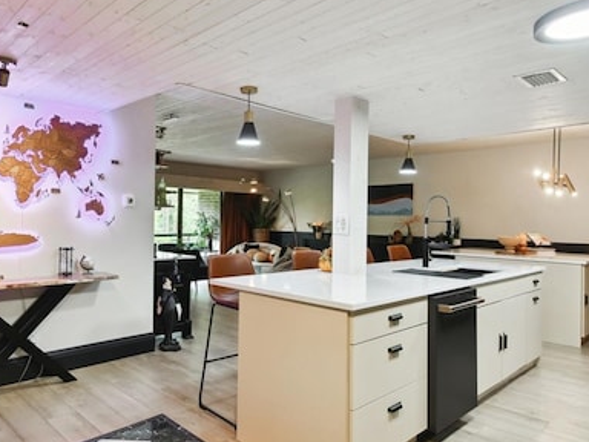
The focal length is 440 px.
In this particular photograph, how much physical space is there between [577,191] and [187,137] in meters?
5.23

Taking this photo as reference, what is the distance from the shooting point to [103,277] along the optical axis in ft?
11.0

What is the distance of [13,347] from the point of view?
120 inches

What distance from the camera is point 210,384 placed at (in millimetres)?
3357

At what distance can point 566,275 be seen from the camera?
197 inches

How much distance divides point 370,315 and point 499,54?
156cm

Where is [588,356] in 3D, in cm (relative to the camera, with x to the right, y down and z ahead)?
(265, 124, 463)

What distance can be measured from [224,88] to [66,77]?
1039 mm

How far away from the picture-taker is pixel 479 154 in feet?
24.0

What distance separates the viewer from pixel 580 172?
6.52 m

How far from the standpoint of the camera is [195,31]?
2001mm

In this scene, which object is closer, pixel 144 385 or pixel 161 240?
pixel 144 385

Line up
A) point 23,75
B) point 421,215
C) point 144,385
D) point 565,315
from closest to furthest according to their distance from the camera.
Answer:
point 23,75, point 144,385, point 565,315, point 421,215

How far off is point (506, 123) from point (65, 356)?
4367 mm

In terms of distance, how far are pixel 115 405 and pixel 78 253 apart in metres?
1.30

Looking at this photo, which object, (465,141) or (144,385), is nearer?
(144,385)

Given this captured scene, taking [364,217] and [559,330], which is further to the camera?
[559,330]

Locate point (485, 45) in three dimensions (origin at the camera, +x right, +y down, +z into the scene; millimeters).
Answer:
(942, -895, 2394)

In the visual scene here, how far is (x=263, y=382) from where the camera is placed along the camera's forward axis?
7.97 feet

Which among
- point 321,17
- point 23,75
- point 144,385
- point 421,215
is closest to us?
point 321,17

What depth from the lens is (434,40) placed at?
2.30 meters

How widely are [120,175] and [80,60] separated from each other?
154 cm

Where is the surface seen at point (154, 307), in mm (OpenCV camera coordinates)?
(-1364, 835, 4112)
